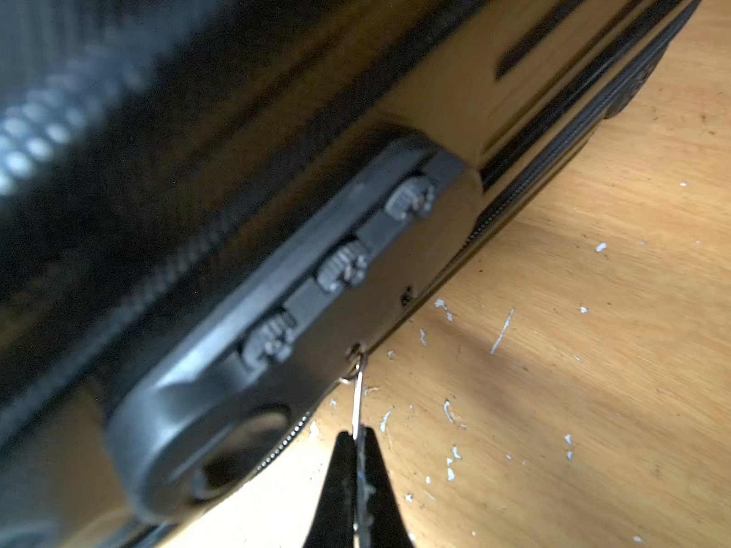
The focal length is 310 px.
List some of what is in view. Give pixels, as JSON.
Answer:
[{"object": "combination lock", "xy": [330, 285]}]

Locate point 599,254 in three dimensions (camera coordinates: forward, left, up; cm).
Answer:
(21.6, -15.3, 1.2)

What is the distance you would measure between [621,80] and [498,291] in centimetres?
12.4

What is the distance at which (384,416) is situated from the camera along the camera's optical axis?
189 mm

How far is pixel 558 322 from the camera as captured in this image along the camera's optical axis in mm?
200

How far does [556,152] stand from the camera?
4.69 inches

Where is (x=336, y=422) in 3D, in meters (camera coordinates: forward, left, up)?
(0.190, 0.019, -0.086)

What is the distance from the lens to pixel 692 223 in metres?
0.217

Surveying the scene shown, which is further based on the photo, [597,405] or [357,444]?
[597,405]

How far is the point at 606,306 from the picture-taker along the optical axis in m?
0.202

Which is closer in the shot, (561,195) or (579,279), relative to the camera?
(579,279)

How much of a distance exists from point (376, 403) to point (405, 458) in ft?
0.104

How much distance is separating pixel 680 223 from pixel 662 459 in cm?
14.0

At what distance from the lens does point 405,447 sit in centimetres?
18.1

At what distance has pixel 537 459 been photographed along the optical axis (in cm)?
17.3

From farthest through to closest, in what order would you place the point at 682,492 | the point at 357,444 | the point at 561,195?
the point at 561,195 > the point at 682,492 > the point at 357,444

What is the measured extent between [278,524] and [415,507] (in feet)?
0.257

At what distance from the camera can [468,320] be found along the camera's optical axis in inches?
8.15
